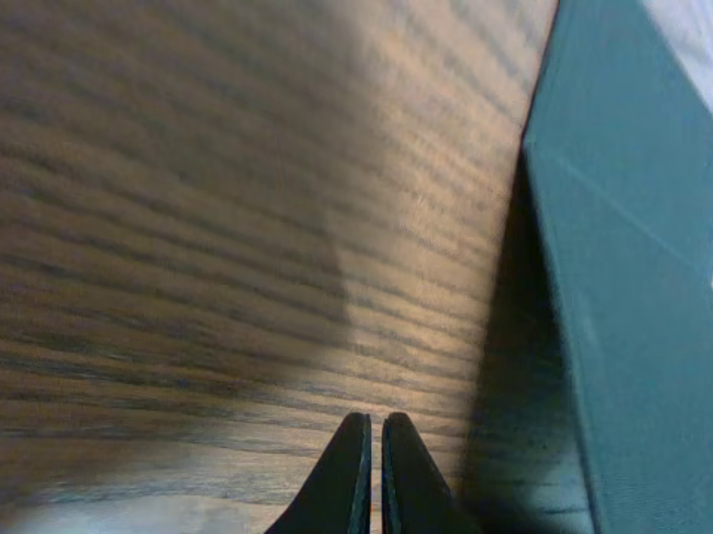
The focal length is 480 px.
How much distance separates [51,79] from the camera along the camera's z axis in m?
0.076

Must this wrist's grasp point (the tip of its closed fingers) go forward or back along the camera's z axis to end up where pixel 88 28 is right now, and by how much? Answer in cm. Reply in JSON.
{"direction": "back", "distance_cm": 1.8}

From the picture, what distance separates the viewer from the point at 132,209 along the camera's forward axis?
0.085 meters

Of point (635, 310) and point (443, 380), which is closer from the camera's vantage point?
point (443, 380)

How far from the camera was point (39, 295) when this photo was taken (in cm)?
7.8

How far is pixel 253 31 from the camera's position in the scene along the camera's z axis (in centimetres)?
9.3

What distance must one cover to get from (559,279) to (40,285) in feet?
0.396

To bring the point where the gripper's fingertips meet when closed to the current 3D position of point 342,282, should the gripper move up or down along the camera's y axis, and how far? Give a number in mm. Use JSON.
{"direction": "up", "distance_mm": 30}

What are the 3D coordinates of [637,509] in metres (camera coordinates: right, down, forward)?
(0.072, 0.062, 0.120)

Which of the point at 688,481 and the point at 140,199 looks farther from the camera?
the point at 688,481

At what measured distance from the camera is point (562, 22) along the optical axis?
5.95 inches

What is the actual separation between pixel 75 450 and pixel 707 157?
11.45 inches

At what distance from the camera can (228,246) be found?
0.096 meters

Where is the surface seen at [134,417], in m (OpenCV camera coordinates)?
(-0.041, 0.028, 0.089)

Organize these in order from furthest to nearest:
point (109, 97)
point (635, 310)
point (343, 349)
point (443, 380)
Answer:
point (635, 310) → point (443, 380) → point (343, 349) → point (109, 97)

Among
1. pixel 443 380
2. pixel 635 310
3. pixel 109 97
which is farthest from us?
pixel 635 310

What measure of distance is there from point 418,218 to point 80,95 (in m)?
0.078

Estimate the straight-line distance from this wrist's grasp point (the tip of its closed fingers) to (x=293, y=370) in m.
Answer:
0.024

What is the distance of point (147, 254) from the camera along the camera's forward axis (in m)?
0.087

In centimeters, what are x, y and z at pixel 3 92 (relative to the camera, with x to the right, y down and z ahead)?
(-5.2, -2.6, 7.2)

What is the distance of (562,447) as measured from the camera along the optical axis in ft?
0.623

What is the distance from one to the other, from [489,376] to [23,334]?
12.5 cm

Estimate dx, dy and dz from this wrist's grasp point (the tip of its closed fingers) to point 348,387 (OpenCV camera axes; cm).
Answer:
(-0.4, -0.4, 2.4)

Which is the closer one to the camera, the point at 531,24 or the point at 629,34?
the point at 531,24

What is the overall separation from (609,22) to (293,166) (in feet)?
0.457

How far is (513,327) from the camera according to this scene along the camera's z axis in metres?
0.158

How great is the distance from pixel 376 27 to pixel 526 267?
9.0cm
